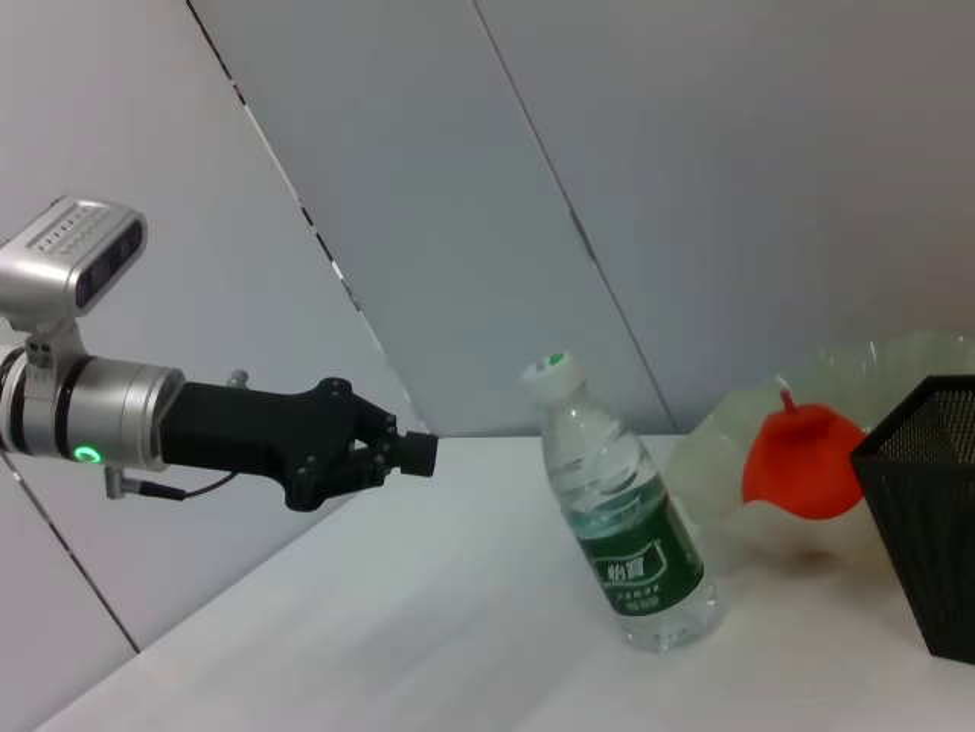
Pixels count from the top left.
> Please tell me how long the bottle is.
18.5 centimeters
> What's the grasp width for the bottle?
5.8 centimeters
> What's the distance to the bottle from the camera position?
50.3 centimeters
